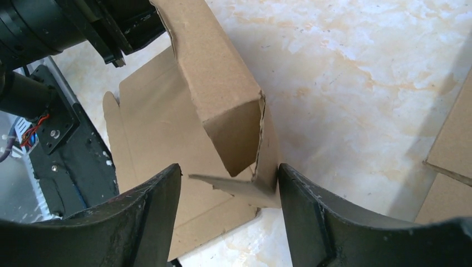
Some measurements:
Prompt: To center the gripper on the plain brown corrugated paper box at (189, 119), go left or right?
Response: Left

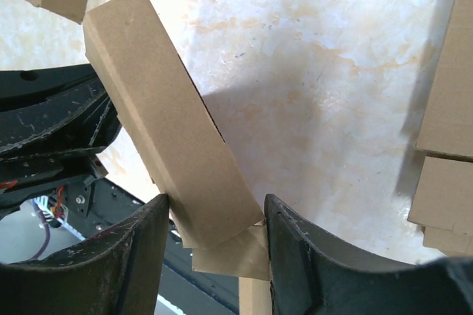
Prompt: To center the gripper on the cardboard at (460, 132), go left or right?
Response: Right

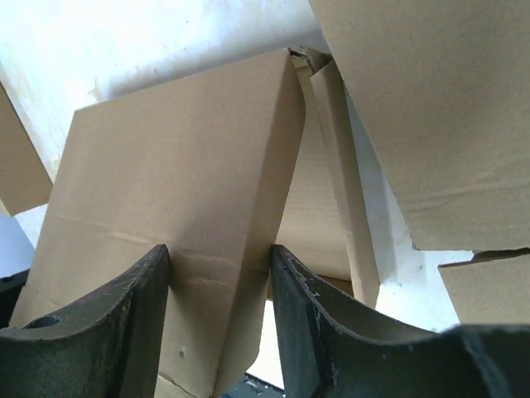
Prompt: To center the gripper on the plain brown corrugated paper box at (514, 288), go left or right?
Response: Right

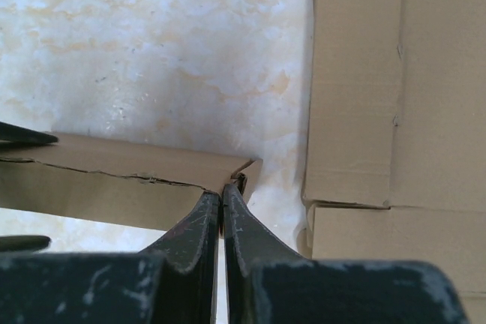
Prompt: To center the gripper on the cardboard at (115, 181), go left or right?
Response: Left

